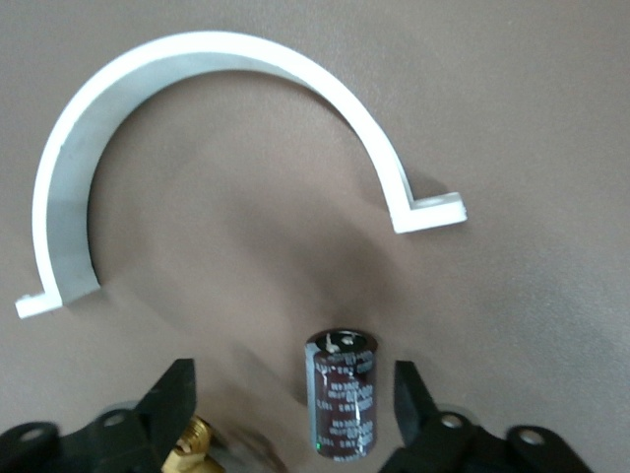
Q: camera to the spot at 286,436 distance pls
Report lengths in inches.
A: 7.5 in.
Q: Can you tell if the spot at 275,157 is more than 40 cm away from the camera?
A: No.
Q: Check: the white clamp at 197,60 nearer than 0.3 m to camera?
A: Yes.
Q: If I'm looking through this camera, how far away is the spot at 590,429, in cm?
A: 16.5 cm.
